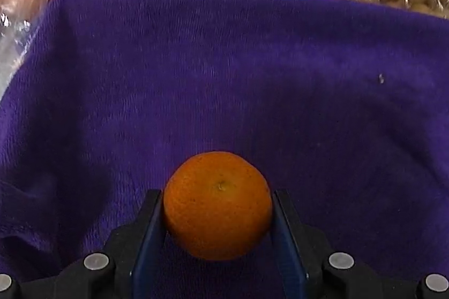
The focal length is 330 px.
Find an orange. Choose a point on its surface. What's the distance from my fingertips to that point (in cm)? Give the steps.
Where the fingertips would meet: pixel (217, 201), depth ≈ 13.1 cm
Orange: pixel (217, 204), depth ≈ 10.2 cm
Forward = object depth - fingertip depth = 10.2 - 13.1 = -2.9 cm
Right of the fingertips ≈ 0.0 cm
Down from the fingertips ≈ -0.7 cm
Straight-line distance = √(forward² + right² + down²) = √((-2.9)² + 0.0² + (-0.7)²) = 3.0 cm
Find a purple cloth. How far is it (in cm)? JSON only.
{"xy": [372, 112], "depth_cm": 17.9}
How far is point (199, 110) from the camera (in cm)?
16.6
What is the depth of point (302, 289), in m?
0.069
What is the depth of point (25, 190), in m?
0.105
